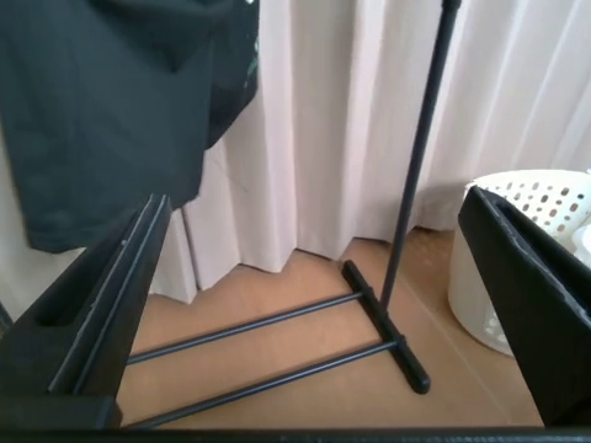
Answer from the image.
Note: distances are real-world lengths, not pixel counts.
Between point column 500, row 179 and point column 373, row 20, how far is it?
around 0.512 m
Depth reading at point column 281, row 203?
around 1.045 m
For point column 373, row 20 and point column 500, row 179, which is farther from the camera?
point column 500, row 179
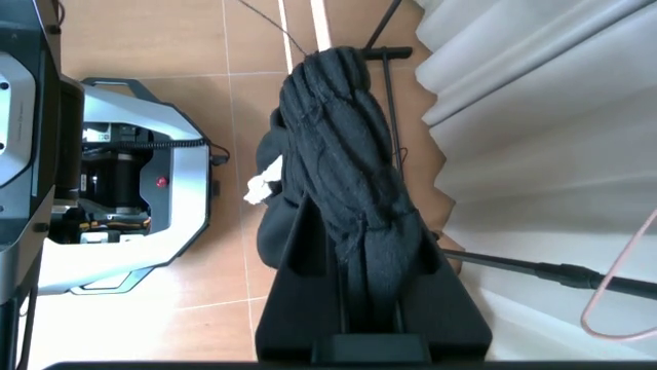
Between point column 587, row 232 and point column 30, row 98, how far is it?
around 0.972 m
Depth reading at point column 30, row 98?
around 0.352 m
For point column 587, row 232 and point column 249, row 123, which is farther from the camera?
point column 249, row 123
